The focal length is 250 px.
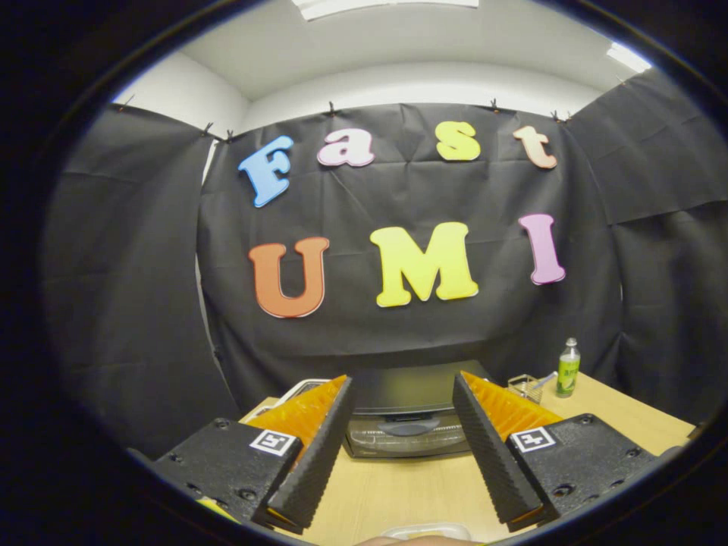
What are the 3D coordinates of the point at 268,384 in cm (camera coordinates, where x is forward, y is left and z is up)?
(84.4, 40.1, -49.5)

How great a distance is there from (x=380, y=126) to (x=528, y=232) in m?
0.81

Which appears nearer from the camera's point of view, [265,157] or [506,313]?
[506,313]

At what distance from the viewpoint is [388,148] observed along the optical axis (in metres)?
0.89

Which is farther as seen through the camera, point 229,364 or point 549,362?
point 229,364

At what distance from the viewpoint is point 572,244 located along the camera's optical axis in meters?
0.74

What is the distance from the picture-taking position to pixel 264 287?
0.88m

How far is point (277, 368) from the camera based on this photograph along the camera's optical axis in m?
0.84

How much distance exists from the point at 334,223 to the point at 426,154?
485mm

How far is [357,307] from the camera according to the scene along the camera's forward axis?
0.83m

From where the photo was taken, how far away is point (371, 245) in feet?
2.79

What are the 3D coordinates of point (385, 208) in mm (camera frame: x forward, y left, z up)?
(861, -72, 263)

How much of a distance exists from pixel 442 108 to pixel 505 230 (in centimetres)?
75.8

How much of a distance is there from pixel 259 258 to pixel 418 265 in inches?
23.20

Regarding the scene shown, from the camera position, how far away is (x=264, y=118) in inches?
41.78

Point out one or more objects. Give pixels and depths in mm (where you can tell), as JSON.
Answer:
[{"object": "clear glass cup", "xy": [526, 387]}, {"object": "small green bottle", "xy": [568, 368], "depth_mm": 424}, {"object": "dark toaster oven", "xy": [407, 412]}, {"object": "wooden table", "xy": [400, 486]}]

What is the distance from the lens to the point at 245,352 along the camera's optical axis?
2.855 ft
